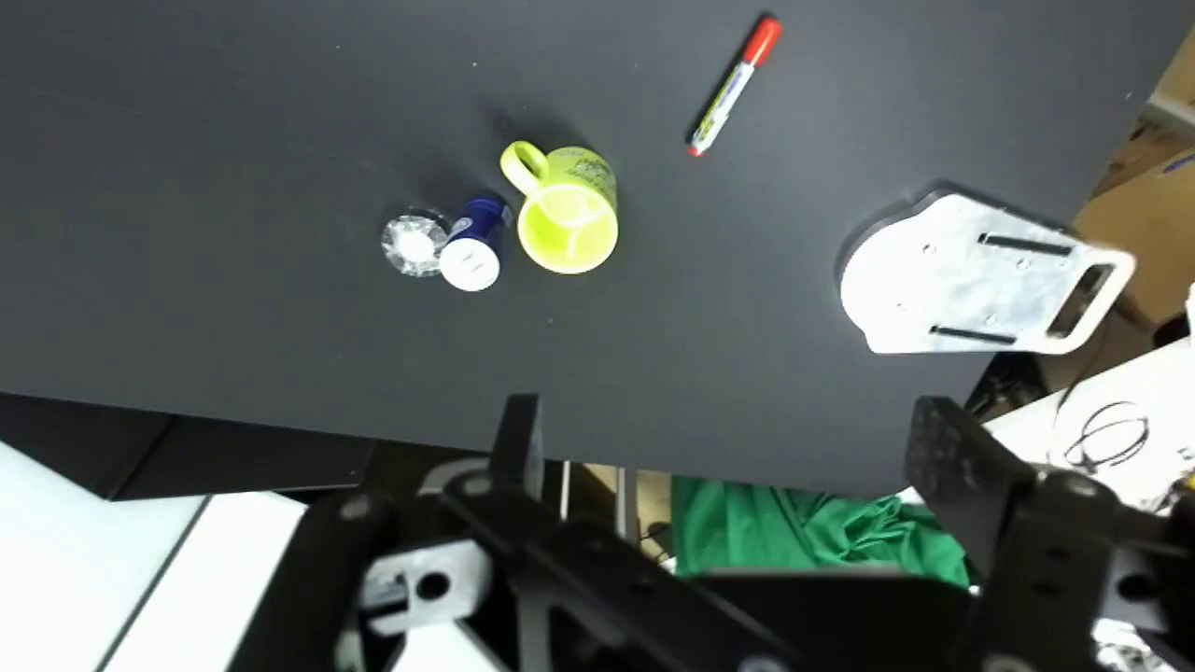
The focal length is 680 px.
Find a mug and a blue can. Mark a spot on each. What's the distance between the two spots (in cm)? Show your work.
Mug: pixel (562, 178), depth ~ 60.3 cm
Blue can: pixel (470, 264), depth ~ 61.4 cm
Gap in the image plane ~ 11.1 cm
Depth gap = 61.4 - 60.3 = 1.1 cm
Straight-line distance = sqrt(gap in the image plane**2 + depth gap**2) = sqrt(11.1**2 + 1.1**2) = 11.2 cm
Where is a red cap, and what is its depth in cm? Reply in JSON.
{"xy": [769, 29], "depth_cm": 58.8}
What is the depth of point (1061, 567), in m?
0.09
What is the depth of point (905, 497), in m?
0.96
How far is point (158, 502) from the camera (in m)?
1.30
